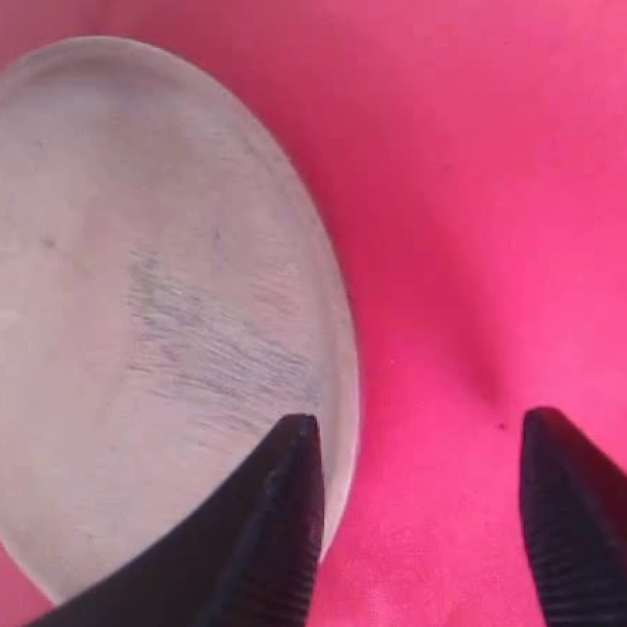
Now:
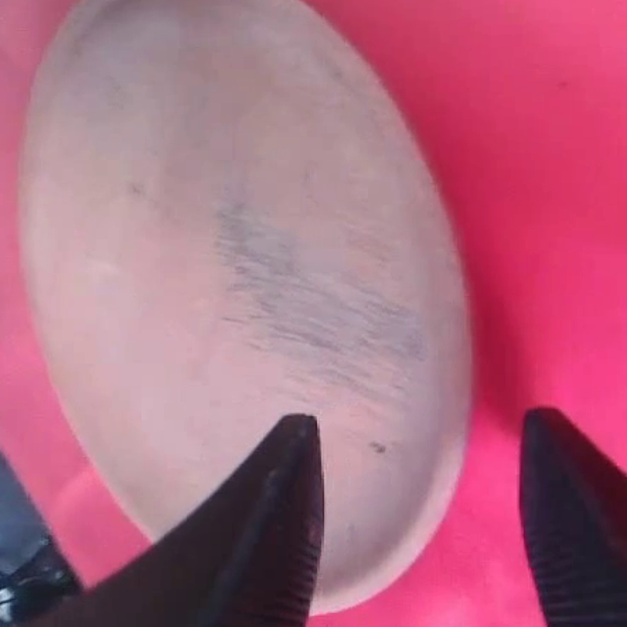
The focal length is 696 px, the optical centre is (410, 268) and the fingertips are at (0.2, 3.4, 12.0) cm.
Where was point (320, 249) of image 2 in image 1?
[227, 303]
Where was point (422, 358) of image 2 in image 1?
[319, 403]
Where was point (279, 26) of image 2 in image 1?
[201, 104]
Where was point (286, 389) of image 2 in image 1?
[188, 435]
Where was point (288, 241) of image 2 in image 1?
[196, 294]
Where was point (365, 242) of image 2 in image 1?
[270, 297]
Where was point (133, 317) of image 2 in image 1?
[39, 366]
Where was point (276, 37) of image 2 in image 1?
[197, 114]
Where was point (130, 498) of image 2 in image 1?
[20, 548]
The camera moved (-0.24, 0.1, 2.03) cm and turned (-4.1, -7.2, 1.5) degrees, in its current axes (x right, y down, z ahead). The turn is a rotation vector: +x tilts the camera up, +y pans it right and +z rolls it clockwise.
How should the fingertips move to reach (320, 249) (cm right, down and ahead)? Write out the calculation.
In image 1: (227, 303)
Lens distortion: small
Corrected for the turn = (227, 303) rotated by (4.1, 7.2, -1.5) degrees = (318, 256)
Parallax in y = 256 - 249 = 7 px, too small to triangulate
Depth ≈ 15.0 cm
Right of the camera = (x - centre x) × depth / focal length = (320 - 410) × 15.0 / 696 = -1.9 cm
Down from the camera = (y - centre y) × depth / focal length = (249 - 268) × 15.0 / 696 = -0.4 cm
From the fingertips = (right, down, depth) - fingertips = (-1.9, -0.4, 15.0) - (0.2, 3.4, 12.0) = (-2.1, -3.8, 3.0) cm
Between the fingers? no
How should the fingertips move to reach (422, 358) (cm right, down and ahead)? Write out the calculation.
In image 1: (319, 403)
Lens distortion: small, but the point shifts too little to triangulate reliably
Depth ≈ 13.9 cm
Right of the camera = (x - centre x) × depth / focal length = (422 - 410) × 13.9 / 696 = 0.2 cm
Down from the camera = (y - centre y) × depth / focal length = (358 - 268) × 13.9 / 696 = 1.8 cm
From the fingertips = (right, down, depth) - fingertips = (0.2, 1.8, 13.9) - (0.2, 3.4, 12.0) = (0.0, -1.6, 1.9) cm
Between the fingers? no
